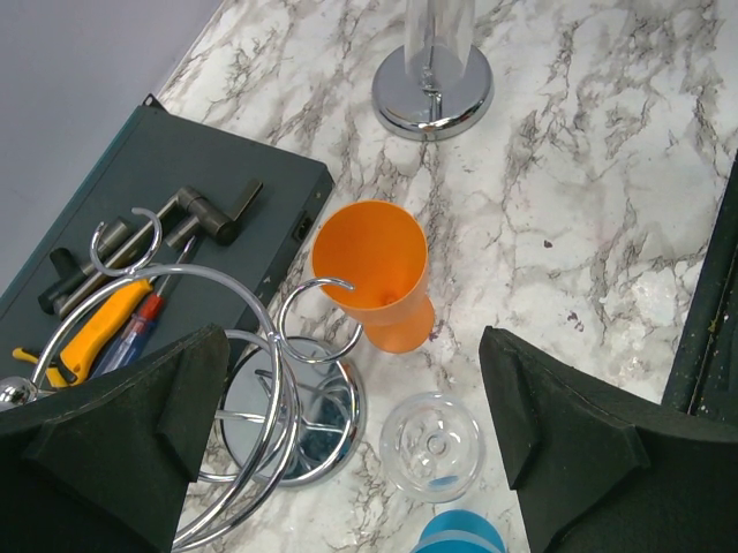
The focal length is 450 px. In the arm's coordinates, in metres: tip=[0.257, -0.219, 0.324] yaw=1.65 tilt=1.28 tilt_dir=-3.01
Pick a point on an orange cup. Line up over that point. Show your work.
Orange cup: pixel (370, 244)
Spot straight below the gripper: (419, 414)
Gap right in the picture ~ -0.031 m
Gap up in the picture ~ 0.133 m
Picture right, in the arm's axes = (cos(yaw), sin(yaw)) = (cos(1.65), sin(1.65)) = (-0.079, 0.997)
Picture up, in the arm's axes = (-sin(yaw), cos(yaw)) = (-0.997, -0.079)
Move = gap right * picture right + gap up * picture up = -0.031 * (-0.079, 0.997) + 0.133 * (-0.997, -0.079) = (-0.130, -0.041) m
New position = tip + move = (0.257, -0.219) + (-0.130, -0.041) = (0.127, -0.260) m
Distance to move = sqrt((-0.130)**2 + (-0.041)**2) = 0.136 m
Lined up before the move (within 0.02 m)? 0.136 >= 0.02, so no
